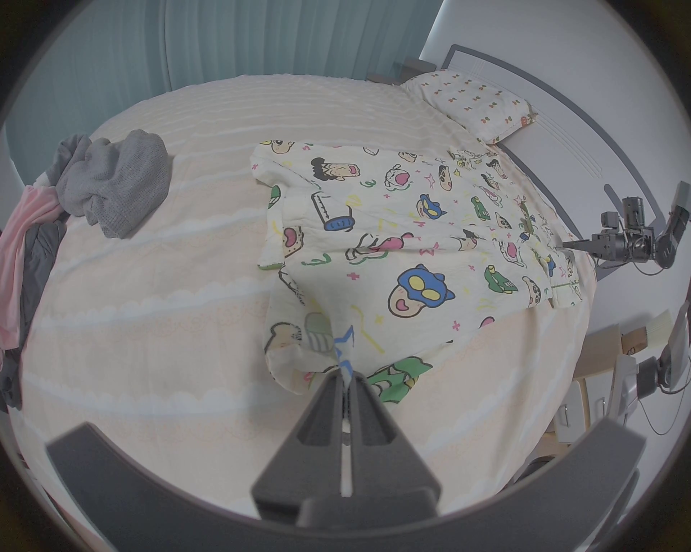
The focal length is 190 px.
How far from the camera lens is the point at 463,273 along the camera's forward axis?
14.8cm

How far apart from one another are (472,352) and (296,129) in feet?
1.317

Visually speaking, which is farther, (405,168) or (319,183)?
(405,168)

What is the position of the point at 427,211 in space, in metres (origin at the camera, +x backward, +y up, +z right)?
(-0.220, 0.082, 0.106)

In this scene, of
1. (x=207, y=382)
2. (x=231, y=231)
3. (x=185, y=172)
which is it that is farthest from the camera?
(x=185, y=172)

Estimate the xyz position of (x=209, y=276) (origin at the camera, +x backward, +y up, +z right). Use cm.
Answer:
(-13.0, -0.1, -10.8)

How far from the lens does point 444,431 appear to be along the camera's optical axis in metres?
0.107

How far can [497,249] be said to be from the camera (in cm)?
19.4

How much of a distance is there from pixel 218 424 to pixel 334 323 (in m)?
0.104

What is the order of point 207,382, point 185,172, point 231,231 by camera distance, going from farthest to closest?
point 185,172
point 231,231
point 207,382

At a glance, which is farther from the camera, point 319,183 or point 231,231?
point 319,183

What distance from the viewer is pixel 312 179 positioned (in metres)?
0.200

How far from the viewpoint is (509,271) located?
187 mm

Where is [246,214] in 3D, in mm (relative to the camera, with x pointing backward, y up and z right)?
(-165, 61, -96)

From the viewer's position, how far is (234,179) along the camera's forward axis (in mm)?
186

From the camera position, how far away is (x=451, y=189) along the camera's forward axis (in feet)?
0.849

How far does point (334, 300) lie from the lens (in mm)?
105

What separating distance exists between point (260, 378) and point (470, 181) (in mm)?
426

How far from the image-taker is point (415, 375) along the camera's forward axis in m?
0.102

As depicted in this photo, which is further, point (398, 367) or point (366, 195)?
point (366, 195)

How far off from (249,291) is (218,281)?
0.029m

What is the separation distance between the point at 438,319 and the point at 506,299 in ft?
0.328

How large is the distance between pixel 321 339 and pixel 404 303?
59 millimetres
